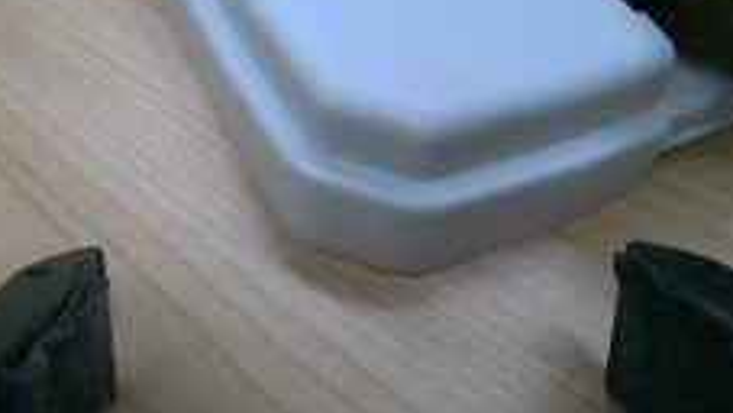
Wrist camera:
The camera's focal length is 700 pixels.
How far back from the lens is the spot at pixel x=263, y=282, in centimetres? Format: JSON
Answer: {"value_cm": 11}
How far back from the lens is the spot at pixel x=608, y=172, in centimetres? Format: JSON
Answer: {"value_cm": 11}
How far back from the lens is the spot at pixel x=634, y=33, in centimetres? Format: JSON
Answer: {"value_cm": 10}
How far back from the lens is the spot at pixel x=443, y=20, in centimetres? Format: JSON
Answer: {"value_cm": 10}
